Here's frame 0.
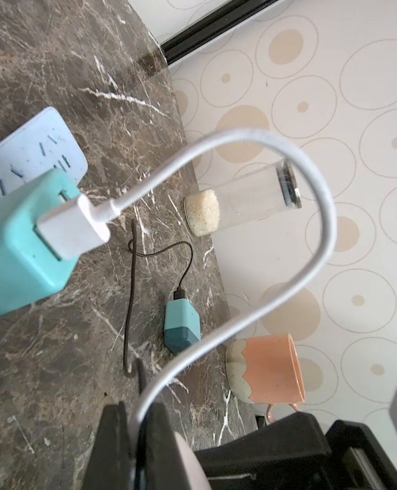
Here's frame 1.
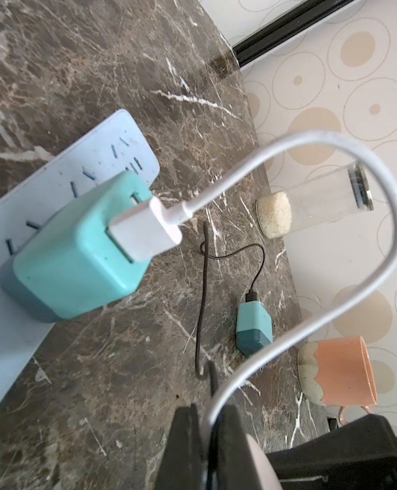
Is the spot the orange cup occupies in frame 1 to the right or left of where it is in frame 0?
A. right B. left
A. right
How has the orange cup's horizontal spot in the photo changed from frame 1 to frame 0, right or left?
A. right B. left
B. left
